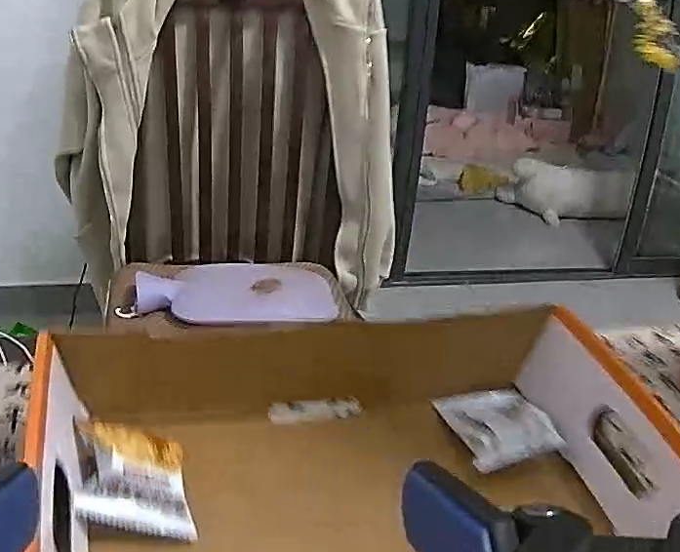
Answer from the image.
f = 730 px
does the spot at 464,218 exceed 200 centimeters in distance from the camera
Answer:
Yep
What's the camera's distance to the spot at 611,481? [cm] Number only.
Answer:
38.7
What's the camera depth reading for the spot at 192,49? [cm] Number only.
Answer:
109.5
Tell me how far into the scene the spot at 314,8 sits, measured from the camera. [cm] Number only.
Answer:
108.4
How far from the camera would you say the spot at 139,51 is? [cm] Number only.
Answer:
104.0
So how far away from us is the spot at 79,95 in this picture? [cm] Number only.
Answer:
108.1
Find the distance between the spot at 204,199 and the camera. [cm] Number only.
Answer:
118.3
